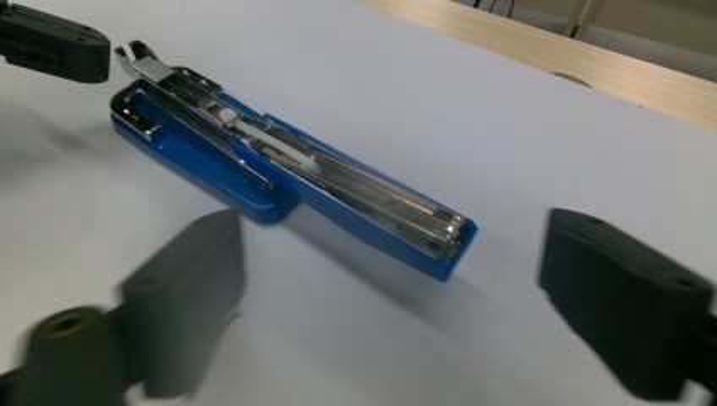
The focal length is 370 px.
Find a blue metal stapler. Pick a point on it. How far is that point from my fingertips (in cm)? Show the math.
Where the fingertips would meet: pixel (387, 223), depth ≈ 11.2 cm
Blue metal stapler: pixel (249, 158), depth ≈ 16.8 cm
Forward = object depth − fingertip depth = 16.8 − 11.2 = 5.6 cm
Right of the fingertips ≈ -5.8 cm
Down from the fingertips ≈ -2.7 cm
Total distance = √(forward² + right² + down²) = √(5.6² + (-5.8)² + (-2.7)²) = 8.5 cm
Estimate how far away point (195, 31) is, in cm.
28.8
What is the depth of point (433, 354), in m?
0.142
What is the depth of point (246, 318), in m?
0.150
